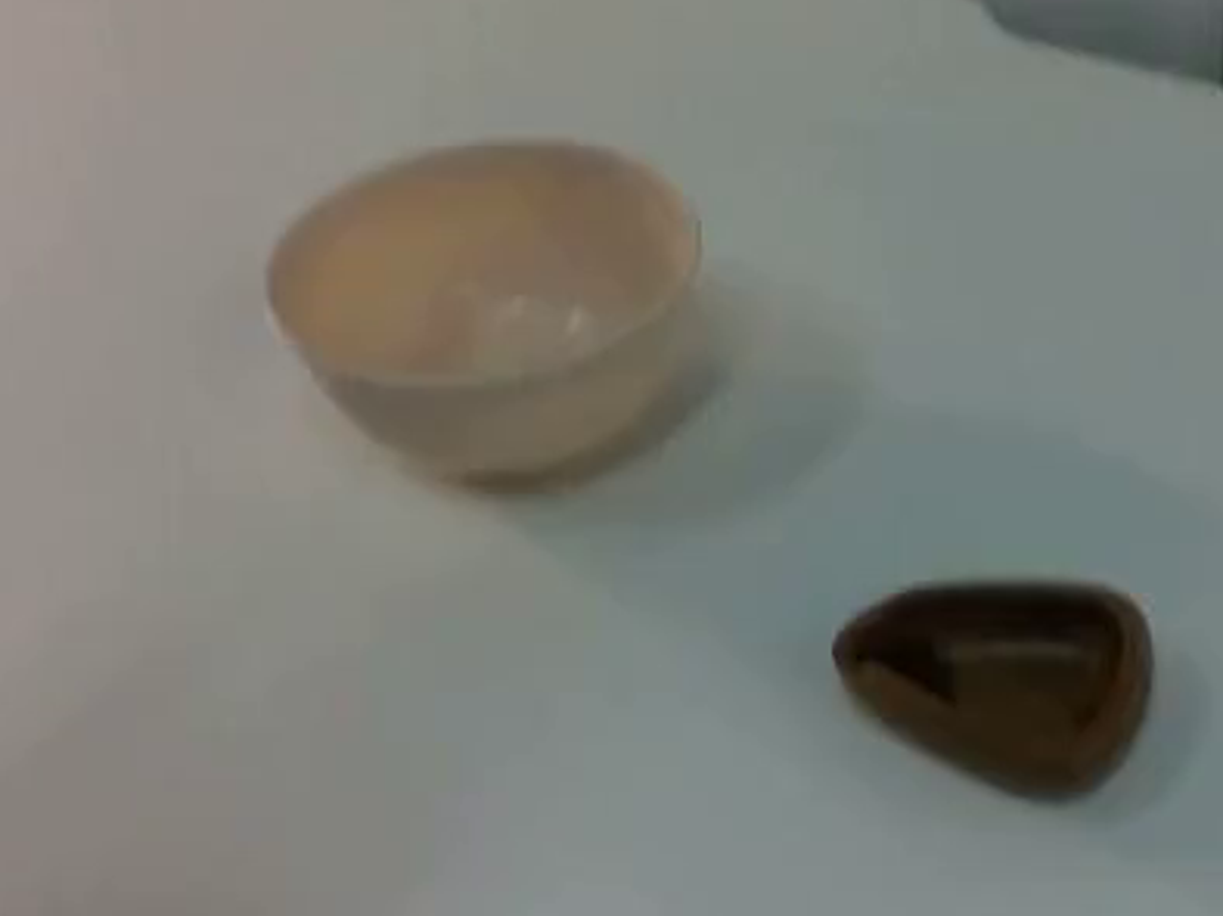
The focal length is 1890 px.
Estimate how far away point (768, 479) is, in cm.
65.3
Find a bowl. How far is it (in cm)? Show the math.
Location: (485, 296)
Opposite edges: (274, 312), (681, 312)
Apparent size = 681 - 274 = 407 px
Real size ~ 13.7 cm
Depth = focal length * real size / apparent size = 1890 * 13.7 / 407 = 63.6 cm
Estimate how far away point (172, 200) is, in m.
0.800
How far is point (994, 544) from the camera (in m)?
0.624
